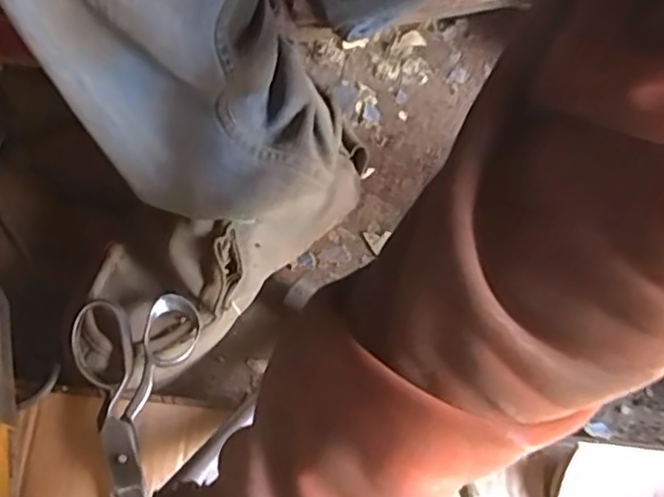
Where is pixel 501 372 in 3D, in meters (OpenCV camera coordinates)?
(0.054, 0.043, 0.219)

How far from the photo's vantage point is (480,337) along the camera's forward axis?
0.722 feet

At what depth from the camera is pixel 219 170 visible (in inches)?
14.97

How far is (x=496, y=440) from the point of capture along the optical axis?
223 mm

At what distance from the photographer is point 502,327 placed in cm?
21.8

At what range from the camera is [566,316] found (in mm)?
214

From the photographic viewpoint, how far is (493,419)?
0.730 feet

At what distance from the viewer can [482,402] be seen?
0.222 meters

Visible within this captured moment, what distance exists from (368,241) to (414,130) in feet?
0.411

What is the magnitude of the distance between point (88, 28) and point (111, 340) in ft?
0.802

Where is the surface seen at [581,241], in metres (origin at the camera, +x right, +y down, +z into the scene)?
(0.074, 0.000, 0.215)

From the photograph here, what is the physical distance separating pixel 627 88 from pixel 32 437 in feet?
1.283

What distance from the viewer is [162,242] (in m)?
0.482

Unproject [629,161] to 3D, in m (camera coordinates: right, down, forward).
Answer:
(0.084, -0.022, 0.212)

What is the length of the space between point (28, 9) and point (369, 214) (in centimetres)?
39.5

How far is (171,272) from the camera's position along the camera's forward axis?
18.64 inches

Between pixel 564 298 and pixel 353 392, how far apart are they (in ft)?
0.254

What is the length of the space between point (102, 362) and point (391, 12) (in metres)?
0.317
